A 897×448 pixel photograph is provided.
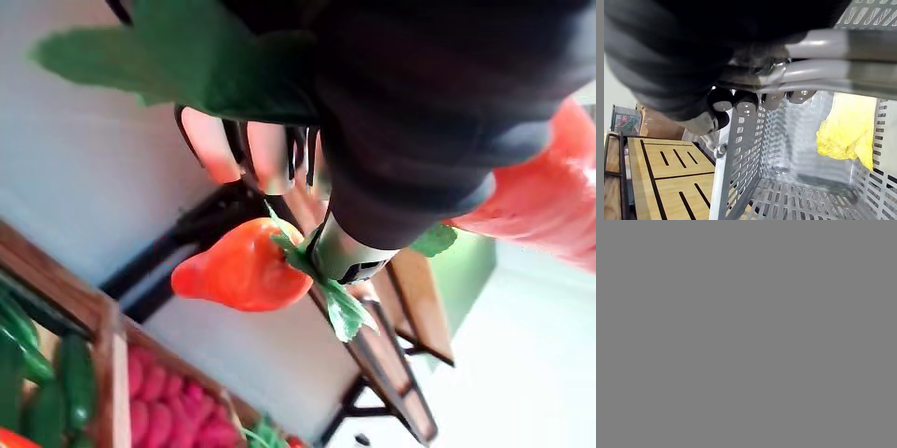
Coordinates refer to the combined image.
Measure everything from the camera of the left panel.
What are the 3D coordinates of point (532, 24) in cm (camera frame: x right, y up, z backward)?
(3.2, 2.9, -4.0)

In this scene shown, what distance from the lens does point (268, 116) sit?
8.0 centimetres

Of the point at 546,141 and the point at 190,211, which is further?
the point at 190,211

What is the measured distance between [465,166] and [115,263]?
721 millimetres

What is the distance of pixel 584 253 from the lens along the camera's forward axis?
0.172 m

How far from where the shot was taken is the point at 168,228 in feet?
2.197

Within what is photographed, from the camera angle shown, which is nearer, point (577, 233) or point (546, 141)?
point (546, 141)

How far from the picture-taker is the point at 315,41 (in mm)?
63

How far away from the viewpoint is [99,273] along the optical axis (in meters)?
0.604

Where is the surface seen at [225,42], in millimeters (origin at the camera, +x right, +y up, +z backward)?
(-19, 45, -68)

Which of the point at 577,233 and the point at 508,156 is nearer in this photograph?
the point at 508,156

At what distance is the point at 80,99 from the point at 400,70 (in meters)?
0.695

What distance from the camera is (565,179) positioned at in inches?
5.20

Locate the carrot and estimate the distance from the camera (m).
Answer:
[544, 196], 0.136 m

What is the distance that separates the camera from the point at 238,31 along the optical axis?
0.066 meters

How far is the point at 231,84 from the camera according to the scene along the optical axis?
0.075 meters

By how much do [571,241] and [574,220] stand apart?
0.019 m
